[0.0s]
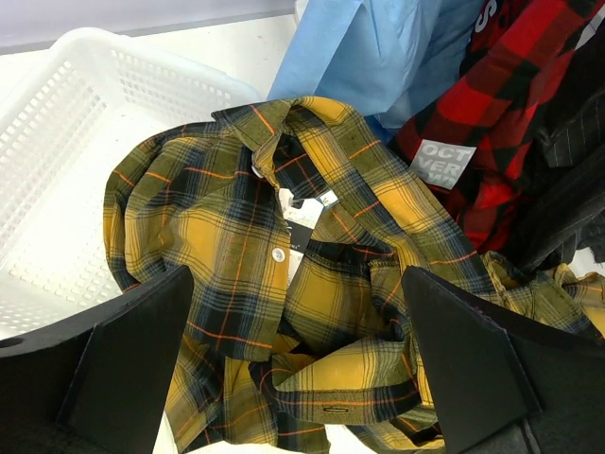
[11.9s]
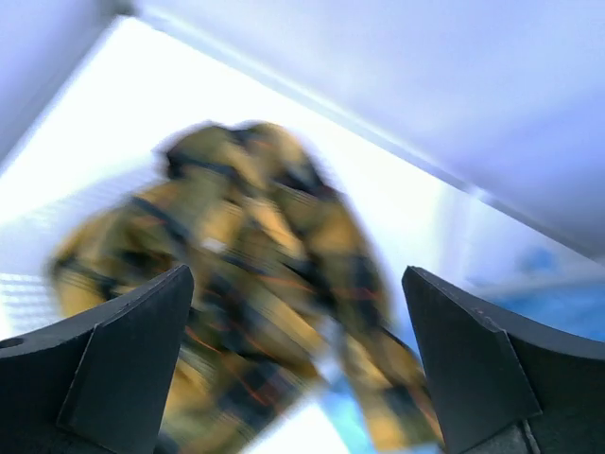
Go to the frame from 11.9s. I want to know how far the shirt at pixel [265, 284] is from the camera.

~34.4 centimeters.

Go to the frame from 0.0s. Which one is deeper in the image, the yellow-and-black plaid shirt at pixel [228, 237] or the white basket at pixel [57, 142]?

The white basket.

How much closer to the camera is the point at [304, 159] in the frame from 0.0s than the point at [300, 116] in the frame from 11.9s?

21.0 centimeters.

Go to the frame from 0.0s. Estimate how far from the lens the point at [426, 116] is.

~34.1 centimeters.

